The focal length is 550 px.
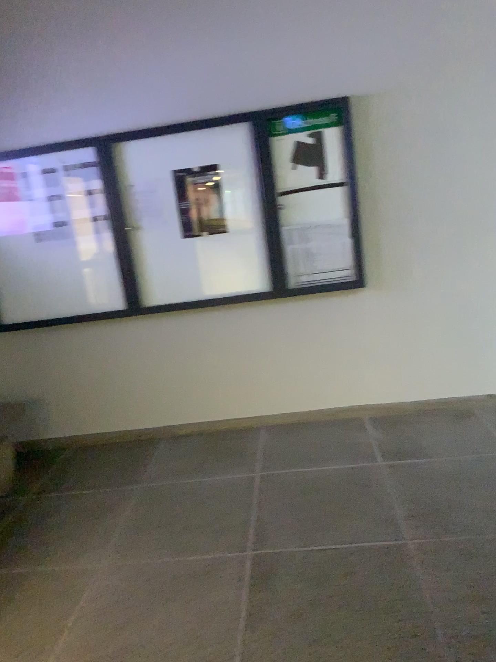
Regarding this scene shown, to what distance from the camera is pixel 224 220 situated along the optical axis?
11.3 ft

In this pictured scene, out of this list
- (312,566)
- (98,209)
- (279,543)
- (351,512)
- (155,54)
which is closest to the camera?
(312,566)

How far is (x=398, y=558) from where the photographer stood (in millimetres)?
2203

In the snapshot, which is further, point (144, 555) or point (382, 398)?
point (382, 398)

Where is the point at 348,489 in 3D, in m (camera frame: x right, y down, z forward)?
(0.51, 0.83, 2.77)

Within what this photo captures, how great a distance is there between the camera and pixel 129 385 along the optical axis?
3.73 metres

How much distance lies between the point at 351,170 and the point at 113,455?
2339 millimetres

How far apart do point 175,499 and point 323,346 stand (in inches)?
53.2

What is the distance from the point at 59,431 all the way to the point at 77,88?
2.26 m

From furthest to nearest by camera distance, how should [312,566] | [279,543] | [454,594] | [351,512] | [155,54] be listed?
[155,54]
[351,512]
[279,543]
[312,566]
[454,594]

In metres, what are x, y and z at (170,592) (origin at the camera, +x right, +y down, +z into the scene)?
(-0.31, 1.07, 2.19)

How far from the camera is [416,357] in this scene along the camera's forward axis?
3.55m

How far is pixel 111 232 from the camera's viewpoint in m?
3.49

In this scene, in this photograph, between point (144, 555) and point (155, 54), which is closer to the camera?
point (144, 555)

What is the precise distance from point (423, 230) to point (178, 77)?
5.71ft

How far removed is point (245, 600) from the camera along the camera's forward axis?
2.10 m

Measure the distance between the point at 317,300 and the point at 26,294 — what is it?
1930 millimetres

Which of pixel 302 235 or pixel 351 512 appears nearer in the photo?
pixel 351 512

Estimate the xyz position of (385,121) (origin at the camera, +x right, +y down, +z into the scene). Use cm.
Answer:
(82, -119, 324)

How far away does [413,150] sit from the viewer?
326 cm

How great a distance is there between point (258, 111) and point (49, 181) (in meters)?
1.38

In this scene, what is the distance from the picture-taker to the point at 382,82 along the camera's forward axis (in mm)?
3195

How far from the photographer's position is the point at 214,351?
3643 millimetres
